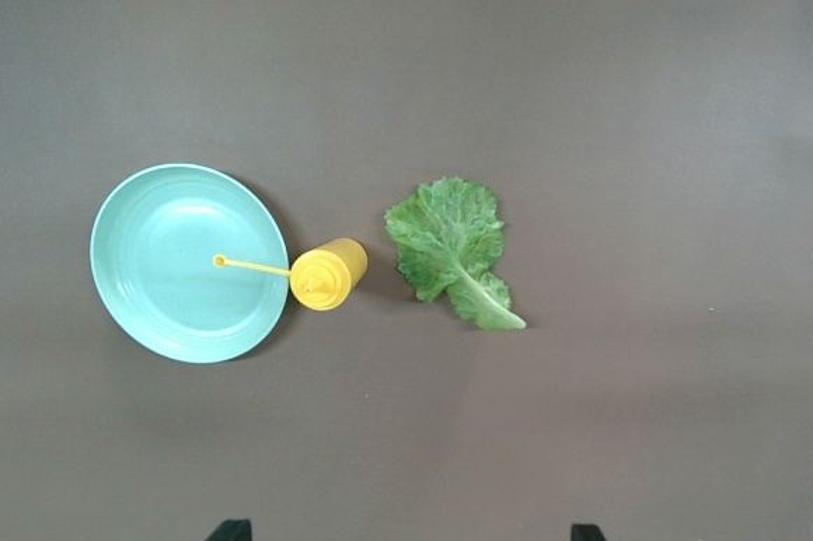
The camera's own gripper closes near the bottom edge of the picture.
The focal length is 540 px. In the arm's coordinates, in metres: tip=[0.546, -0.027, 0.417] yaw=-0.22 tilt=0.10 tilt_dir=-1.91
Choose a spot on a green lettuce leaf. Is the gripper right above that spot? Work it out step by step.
Green lettuce leaf: at (446, 234)
Going straight down, the gripper lands at: (442, 308)
Offset right in the picture ≈ 0.005 m
Offset up in the picture ≈ 0.077 m
Picture right, in the arm's axes = (cos(yaw), sin(yaw)) = (cos(-0.22), sin(-0.22)) = (0.976, -0.218)
Picture up, in the arm's axes = (-sin(yaw), cos(yaw)) = (0.218, 0.976)
Move = offset right × picture right + offset up × picture up = 0.005 × (0.976, -0.218) + 0.077 × (0.218, 0.976) = (0.022, 0.074) m
Goal = tip + move = (0.546, -0.027) + (0.022, 0.074) = (0.568, 0.047) m
Distance to move = √(0.022² + 0.074²) = 0.077 m
Lined up (within 0.02 m)? 0.077 ≥ 0.02, so no
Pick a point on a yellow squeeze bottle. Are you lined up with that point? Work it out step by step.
Yellow squeeze bottle: at (325, 274)
Going straight down, the gripper lands at: (442, 308)
Offset right in the picture ≈ -0.085 m
Offset up in the picture ≈ 0.054 m
Picture right, in the arm's axes = (cos(yaw), sin(yaw)) = (cos(-0.22), sin(-0.22)) = (0.976, -0.218)
Picture up, in the arm's axes = (-sin(yaw), cos(yaw)) = (0.218, 0.976)
Move = offset right × picture right + offset up × picture up = -0.085 × (0.976, -0.218) + 0.054 × (0.218, 0.976) = (-0.071, 0.071) m
Goal = tip + move = (0.546, -0.027) + (-0.071, 0.071) = (0.475, 0.044) m
Distance to move = √((-0.071)² + 0.071²) = 0.100 m
Lined up (within 0.02 m)? 0.100 ≥ 0.02, so no
